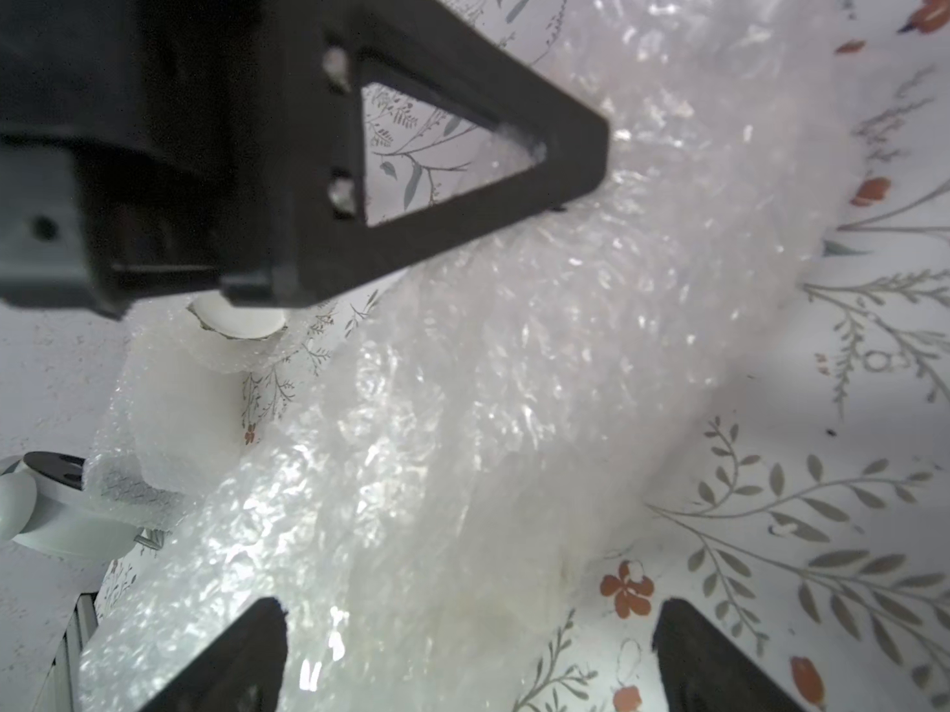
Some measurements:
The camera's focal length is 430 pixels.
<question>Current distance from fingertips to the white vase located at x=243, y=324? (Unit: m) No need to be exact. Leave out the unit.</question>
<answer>0.35</answer>
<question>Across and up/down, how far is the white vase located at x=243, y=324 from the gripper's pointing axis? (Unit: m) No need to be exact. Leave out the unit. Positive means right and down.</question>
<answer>(-0.20, 0.04)</answer>
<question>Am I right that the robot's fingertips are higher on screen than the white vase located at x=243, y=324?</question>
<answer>no</answer>
